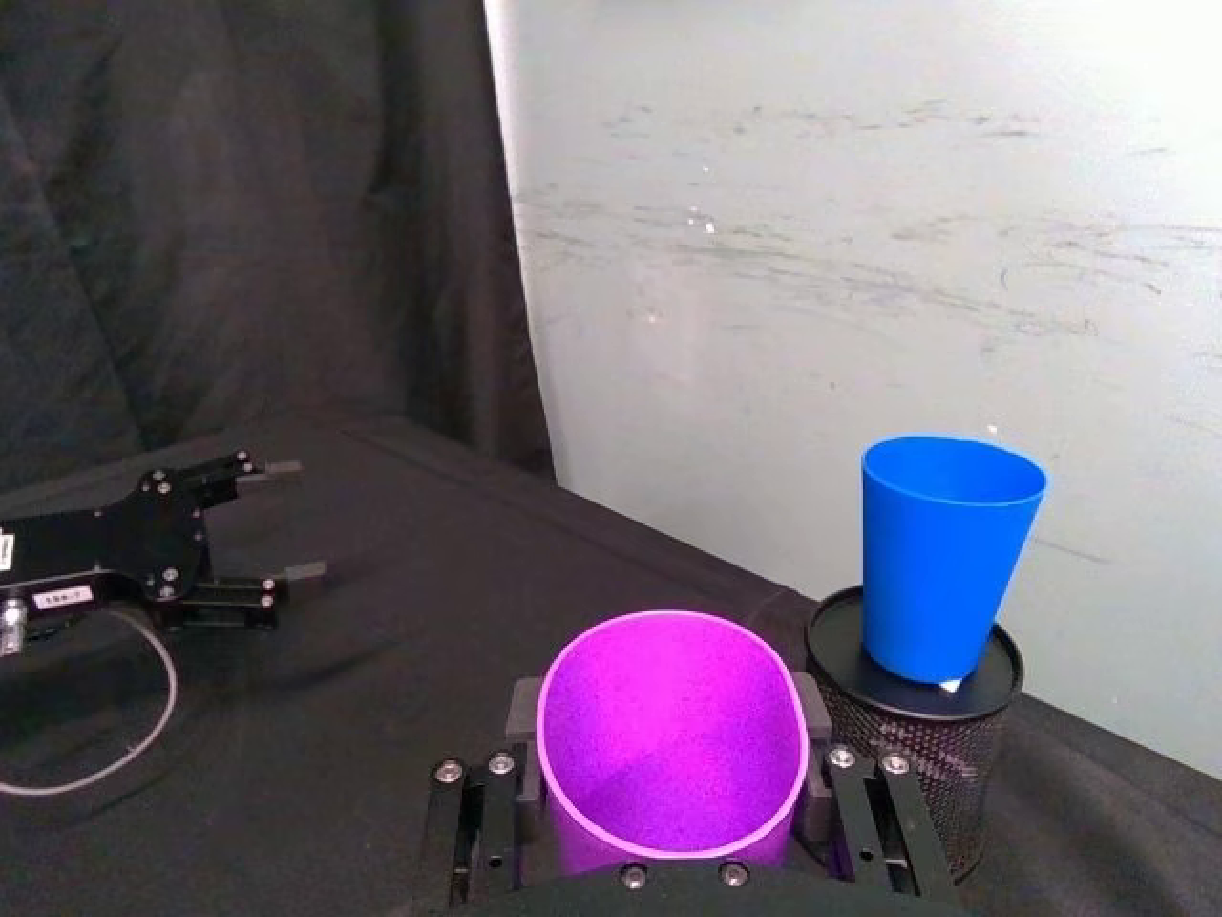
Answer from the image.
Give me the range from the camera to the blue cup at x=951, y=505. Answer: 24.7 cm
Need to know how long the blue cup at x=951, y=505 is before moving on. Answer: 9.6 cm
